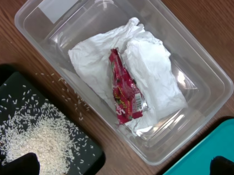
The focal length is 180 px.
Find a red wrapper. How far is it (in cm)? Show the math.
Location: (125, 94)
Endpoints: (111, 50), (134, 119)
Apparent size = sqrt((134 - 111)^2 + (119 - 50)^2) = 73 px
True size ≈ 13.1 cm
Depth = focal length * true size / apparent size = 180 * 13.1 / 73 = 32.3 cm
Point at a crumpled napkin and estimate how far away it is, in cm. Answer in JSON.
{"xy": [154, 72], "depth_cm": 34.8}
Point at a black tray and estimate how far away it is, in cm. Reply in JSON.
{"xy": [87, 149], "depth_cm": 36.8}
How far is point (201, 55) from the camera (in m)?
0.288
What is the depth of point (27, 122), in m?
0.363
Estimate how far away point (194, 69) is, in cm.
35.8
